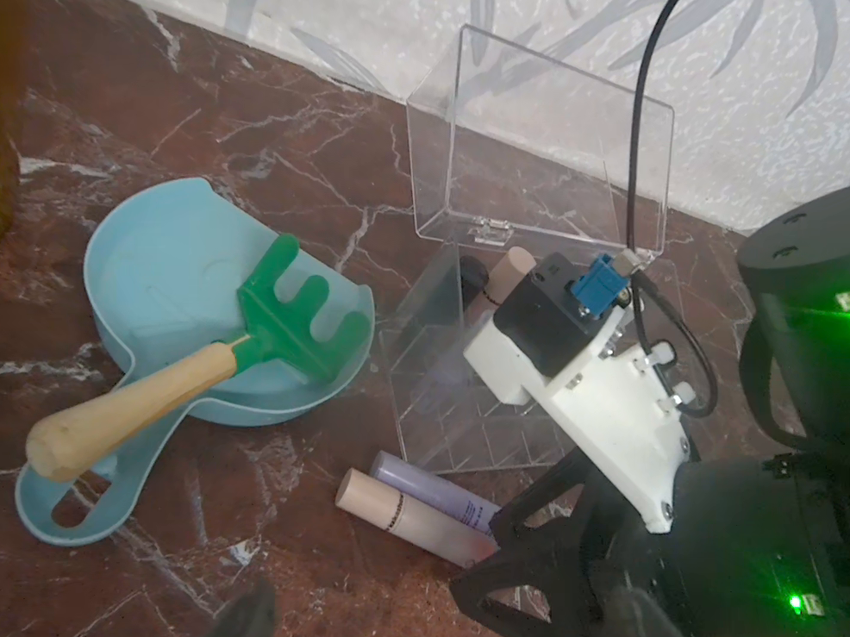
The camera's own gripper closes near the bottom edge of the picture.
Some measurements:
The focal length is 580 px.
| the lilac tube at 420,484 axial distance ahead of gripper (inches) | 6.5 |
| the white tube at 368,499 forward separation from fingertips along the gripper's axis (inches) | 5.8 |
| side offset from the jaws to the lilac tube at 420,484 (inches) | left by 0.3 |
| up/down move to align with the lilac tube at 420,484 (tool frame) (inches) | down by 5.2 |
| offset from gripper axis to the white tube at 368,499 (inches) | left by 1.3 / down by 4.8 |
